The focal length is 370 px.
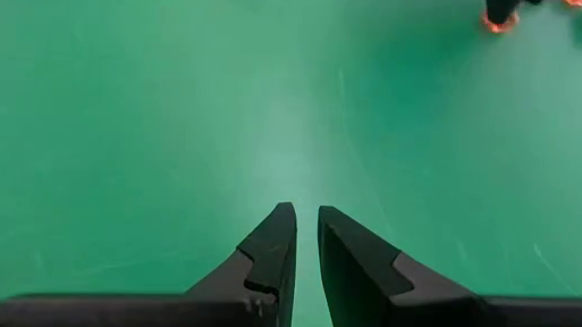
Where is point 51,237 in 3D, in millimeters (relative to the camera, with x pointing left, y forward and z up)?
(117, 174, -36)

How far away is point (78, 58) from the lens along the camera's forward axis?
201mm

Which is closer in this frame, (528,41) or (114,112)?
(114,112)

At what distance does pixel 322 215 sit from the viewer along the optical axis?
0.327 ft

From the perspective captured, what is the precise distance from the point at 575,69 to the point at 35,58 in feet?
1.22

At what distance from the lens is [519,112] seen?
26.2cm

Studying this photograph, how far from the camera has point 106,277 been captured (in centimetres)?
17.4

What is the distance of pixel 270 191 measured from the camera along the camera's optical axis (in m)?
0.20

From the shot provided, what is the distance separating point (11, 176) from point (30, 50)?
0.237ft

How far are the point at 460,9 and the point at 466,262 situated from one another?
0.18m

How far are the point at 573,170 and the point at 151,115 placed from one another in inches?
10.94

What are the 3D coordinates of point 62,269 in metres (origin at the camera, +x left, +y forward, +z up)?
(0.109, 0.171, -0.051)

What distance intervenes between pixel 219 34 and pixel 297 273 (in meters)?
0.15

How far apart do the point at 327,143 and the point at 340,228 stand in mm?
138

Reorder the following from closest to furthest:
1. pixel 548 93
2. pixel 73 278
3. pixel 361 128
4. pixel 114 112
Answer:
pixel 73 278 < pixel 114 112 < pixel 361 128 < pixel 548 93

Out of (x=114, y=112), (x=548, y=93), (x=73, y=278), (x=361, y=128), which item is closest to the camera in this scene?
(x=73, y=278)

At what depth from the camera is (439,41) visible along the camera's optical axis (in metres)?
0.26

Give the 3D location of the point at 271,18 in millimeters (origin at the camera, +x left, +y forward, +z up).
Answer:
(13, 237, 94)

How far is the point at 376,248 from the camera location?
7.6 centimetres

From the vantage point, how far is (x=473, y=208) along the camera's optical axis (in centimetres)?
23.1

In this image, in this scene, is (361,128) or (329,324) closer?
(329,324)

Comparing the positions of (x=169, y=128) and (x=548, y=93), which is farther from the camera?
(x=548, y=93)

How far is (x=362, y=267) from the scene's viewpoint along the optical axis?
6.8 centimetres
